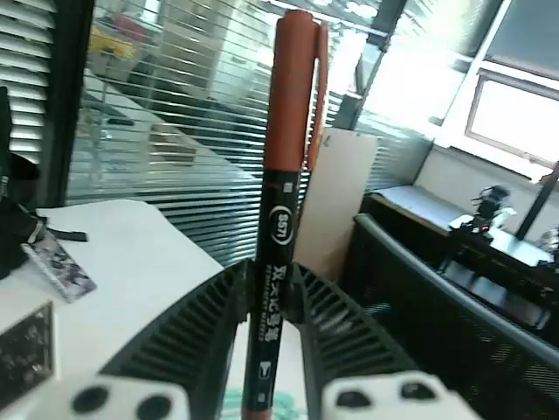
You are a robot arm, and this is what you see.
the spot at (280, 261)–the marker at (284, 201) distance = 0.02 metres
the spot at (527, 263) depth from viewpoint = 1.09 metres
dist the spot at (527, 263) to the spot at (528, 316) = 0.14 metres
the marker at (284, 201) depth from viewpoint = 0.12 metres
